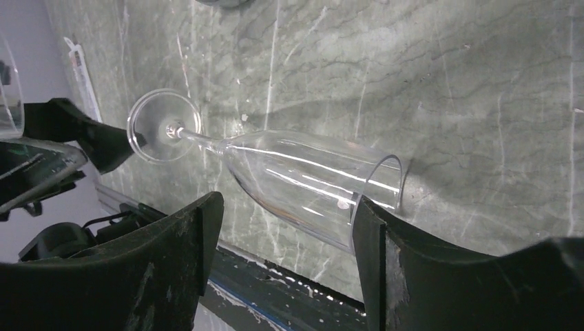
The z-distance from the camera to the spot at (264, 229) is 27.0 centimetres.
The z-distance from the camera to the spot at (534, 45) is 11.3 centimetres.
The z-distance from the camera to the spot at (372, 227) is 10.5 centimetres.
The z-distance from the camera to the spot at (406, 214) is 16.9 centimetres.
The z-distance from the camera to the spot at (518, 73) is 11.8 centimetres.
The z-distance from the camera to the spot at (197, 192) is 34.4 centimetres.
